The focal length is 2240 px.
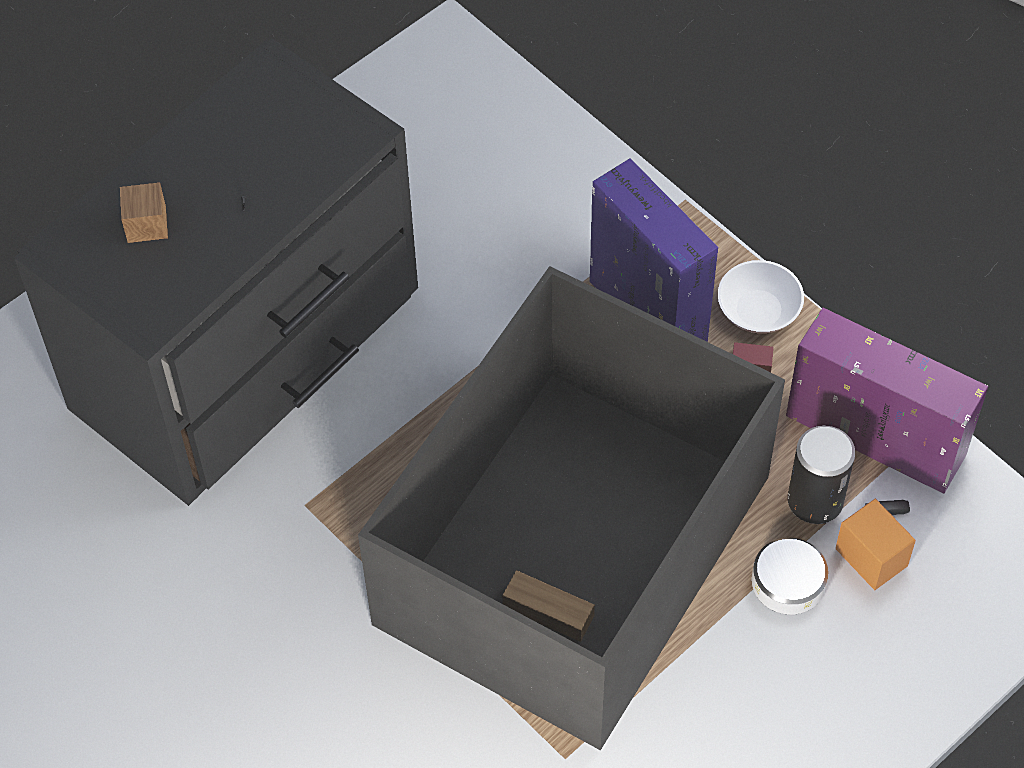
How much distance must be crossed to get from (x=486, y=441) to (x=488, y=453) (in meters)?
0.033

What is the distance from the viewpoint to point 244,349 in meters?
2.498

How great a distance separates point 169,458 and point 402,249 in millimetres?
375

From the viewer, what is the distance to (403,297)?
2.750 m

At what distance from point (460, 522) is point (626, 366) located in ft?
0.872

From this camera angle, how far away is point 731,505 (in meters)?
2.512

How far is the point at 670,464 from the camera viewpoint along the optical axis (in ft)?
8.711

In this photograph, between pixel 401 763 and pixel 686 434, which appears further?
pixel 686 434

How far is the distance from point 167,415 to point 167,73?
1789 millimetres

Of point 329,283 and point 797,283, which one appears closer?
point 329,283

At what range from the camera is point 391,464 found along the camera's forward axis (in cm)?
266.3

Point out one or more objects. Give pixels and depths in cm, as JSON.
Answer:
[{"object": "block", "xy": [548, 605], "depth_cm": 252.6}, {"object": "box", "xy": [885, 399], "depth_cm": 254.5}]

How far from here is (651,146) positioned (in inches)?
158.62

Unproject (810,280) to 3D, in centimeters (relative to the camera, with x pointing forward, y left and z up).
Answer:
(387.2, -51.6, 17.9)

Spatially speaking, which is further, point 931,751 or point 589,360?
point 589,360

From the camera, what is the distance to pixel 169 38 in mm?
4177

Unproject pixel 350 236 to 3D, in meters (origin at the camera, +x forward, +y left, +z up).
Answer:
(2.545, 0.183, 0.168)

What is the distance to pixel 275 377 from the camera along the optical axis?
2.599 m
